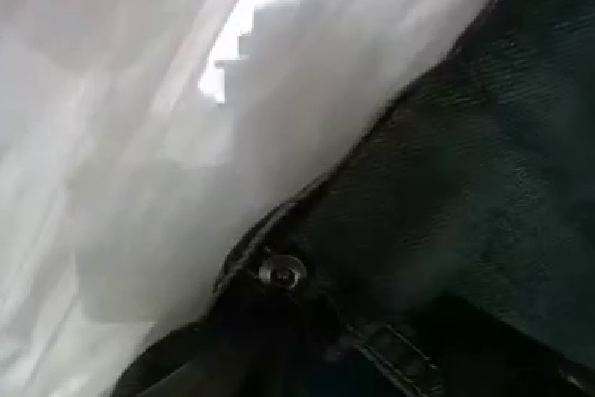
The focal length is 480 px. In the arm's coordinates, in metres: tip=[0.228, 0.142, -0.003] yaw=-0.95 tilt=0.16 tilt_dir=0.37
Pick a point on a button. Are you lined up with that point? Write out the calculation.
Button: pixel (281, 275)
Spot straight below the gripper: (361, 321)
Offset right in the image ≈ -0.018 m
Offset up in the image ≈ 0.011 m
Image right, in the arm's axes = (cos(yaw), sin(yaw)) = (cos(-0.95), sin(-0.95)) = (0.582, -0.813)
Image up, in the arm's axes = (-sin(yaw), cos(yaw)) = (0.813, 0.582)
Move = offset right * image right + offset up * image up = -0.018 * (0.582, -0.813) + 0.011 * (0.813, 0.582) = (-0.002, 0.021) m
Goal = tip + move = (0.228, 0.142) + (-0.002, 0.021) = (0.226, 0.163) m
Distance to move = sqrt((-0.002)^2 + 0.021^2) = 0.021 m
Lined up (within 0.02 m)? 0.021 >= 0.02, so no
